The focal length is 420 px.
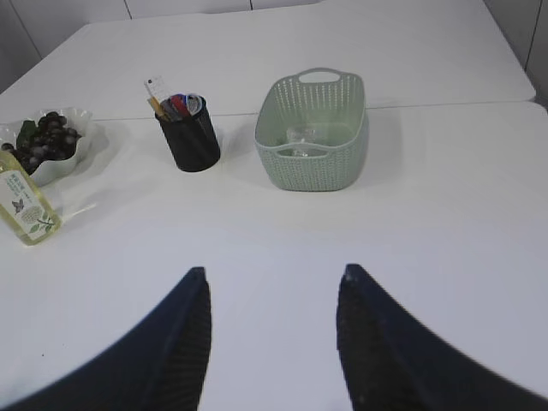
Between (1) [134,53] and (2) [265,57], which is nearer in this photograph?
(2) [265,57]

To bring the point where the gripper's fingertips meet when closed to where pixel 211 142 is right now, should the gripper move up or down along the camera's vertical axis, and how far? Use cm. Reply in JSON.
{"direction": "up", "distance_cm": 10.2}

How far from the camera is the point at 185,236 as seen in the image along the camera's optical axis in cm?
59.5

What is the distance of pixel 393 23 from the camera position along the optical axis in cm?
100.3

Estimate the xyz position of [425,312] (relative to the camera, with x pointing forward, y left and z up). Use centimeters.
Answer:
(45.2, -16.0, -13.2)

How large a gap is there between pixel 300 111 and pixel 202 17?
691mm

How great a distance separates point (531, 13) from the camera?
2.939 ft

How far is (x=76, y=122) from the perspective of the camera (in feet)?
2.705

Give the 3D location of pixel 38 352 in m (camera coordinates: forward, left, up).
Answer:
(0.496, 0.278, -0.191)

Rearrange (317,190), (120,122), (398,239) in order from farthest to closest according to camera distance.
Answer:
(120,122), (317,190), (398,239)

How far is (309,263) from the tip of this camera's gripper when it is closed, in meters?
0.412

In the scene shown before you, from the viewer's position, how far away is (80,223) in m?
0.655

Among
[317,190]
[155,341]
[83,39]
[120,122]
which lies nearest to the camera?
[155,341]

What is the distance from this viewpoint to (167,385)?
0.077 metres

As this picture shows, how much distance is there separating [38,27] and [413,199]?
149.5 cm

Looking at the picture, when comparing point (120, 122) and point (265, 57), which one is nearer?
point (120, 122)

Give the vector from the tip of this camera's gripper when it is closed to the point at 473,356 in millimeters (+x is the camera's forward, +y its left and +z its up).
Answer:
(290, -192, -137)

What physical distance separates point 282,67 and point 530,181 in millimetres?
558

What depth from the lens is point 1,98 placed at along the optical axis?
1060 millimetres

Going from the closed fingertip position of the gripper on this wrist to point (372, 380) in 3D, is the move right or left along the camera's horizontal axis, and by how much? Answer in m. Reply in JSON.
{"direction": "right", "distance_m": 0.021}

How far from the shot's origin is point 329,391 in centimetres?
40.9

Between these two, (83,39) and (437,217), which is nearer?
(437,217)

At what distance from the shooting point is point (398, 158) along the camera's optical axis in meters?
0.643

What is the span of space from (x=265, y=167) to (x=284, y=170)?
37 millimetres

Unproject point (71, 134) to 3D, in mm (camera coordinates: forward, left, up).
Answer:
(770, 372, 101)

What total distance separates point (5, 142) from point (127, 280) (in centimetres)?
45.5

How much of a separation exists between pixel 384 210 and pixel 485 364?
222 millimetres
